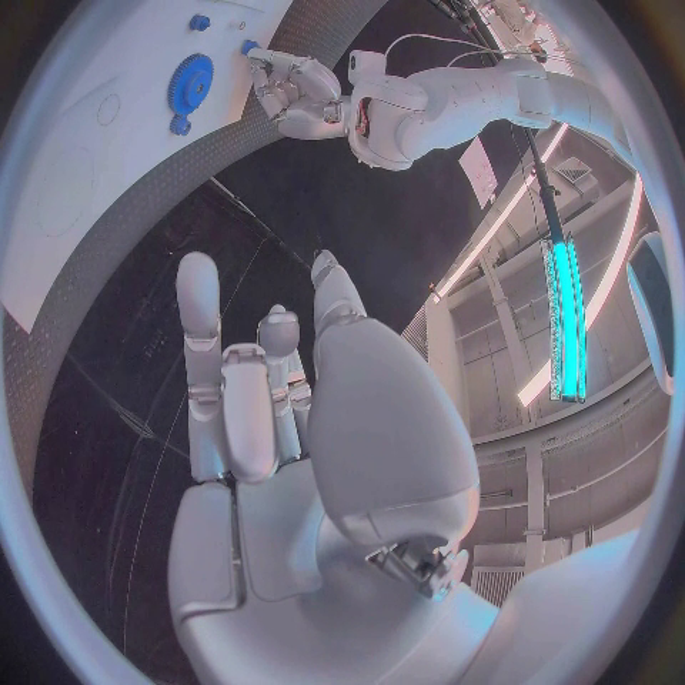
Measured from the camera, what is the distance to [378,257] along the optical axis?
1020mm

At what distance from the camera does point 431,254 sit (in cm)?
102.6

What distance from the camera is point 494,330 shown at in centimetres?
220.3

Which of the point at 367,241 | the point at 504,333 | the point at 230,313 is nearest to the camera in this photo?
the point at 230,313

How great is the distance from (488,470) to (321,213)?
2.75 meters

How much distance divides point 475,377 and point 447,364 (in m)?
0.64

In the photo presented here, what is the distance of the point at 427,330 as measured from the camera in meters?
2.02

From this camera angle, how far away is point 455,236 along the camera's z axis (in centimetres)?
97.0

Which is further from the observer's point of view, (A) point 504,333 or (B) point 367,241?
(A) point 504,333

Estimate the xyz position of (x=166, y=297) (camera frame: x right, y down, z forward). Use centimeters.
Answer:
(-63.7, -13.4, 54.4)

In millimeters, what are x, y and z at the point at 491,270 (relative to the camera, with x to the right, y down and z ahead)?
(2169, -805, 2109)

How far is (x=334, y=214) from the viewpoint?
0.89m

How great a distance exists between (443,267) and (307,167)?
910mm

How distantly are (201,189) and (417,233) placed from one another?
1134mm

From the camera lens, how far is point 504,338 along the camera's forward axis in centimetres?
206.7

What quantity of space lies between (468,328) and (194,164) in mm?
3122

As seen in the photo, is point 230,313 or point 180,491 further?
point 230,313

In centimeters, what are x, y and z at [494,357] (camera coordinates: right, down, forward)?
(220.5, 17.2, 215.5)

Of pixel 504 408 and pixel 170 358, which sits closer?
pixel 170 358

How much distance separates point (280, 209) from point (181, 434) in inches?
35.05

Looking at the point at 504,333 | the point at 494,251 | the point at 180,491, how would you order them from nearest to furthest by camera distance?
the point at 180,491 → the point at 504,333 → the point at 494,251

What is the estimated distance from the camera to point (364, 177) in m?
0.81

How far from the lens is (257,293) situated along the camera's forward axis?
2.569ft
